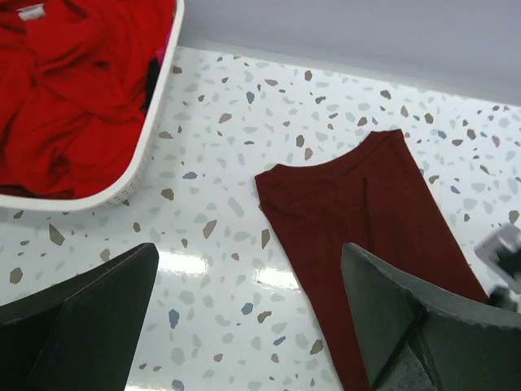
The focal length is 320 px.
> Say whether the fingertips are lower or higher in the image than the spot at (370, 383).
higher
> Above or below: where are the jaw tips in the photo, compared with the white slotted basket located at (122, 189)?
below
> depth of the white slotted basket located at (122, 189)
34.0 centimeters
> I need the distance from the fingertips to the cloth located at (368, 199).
33.2 centimeters
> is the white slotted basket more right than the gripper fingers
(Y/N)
N
